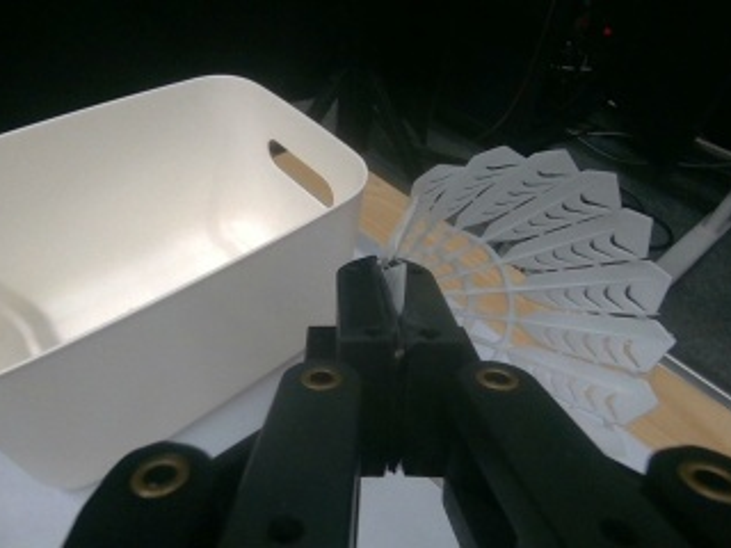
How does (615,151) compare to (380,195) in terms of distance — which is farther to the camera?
(615,151)

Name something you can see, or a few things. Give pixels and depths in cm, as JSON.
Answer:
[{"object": "white plastic shuttlecock", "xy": [547, 268], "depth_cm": 15.6}]

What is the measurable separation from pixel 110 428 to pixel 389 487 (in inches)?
6.90

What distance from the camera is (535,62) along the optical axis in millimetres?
1318

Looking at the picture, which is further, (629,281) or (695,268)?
(695,268)

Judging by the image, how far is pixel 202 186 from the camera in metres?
0.428

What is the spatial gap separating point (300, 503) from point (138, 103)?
36.5cm

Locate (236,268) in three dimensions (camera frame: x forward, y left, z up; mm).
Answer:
(251, 67, 3)

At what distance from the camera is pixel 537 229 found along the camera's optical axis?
0.156m

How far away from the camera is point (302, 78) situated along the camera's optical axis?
1.518 m

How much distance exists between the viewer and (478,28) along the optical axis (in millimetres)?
1342

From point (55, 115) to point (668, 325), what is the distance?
158.9 cm

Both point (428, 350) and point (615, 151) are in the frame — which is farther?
point (615, 151)

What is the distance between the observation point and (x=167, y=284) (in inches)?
16.20

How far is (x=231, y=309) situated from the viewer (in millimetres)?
271

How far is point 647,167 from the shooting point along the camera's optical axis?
1.785 m

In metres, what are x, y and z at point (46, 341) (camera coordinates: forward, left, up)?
(0.363, 0.246, -0.052)

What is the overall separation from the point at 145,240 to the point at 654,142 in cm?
164.8
